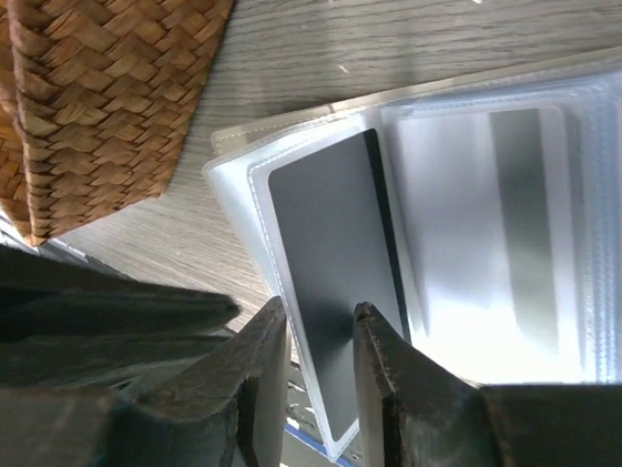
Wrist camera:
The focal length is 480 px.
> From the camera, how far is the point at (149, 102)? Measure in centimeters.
19.6
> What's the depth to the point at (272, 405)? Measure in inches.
4.3
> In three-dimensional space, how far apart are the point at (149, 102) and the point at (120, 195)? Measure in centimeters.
7.4
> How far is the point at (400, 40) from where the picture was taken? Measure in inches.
5.7
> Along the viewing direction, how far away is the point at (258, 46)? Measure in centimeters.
18.8
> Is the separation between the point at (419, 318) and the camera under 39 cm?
Yes.
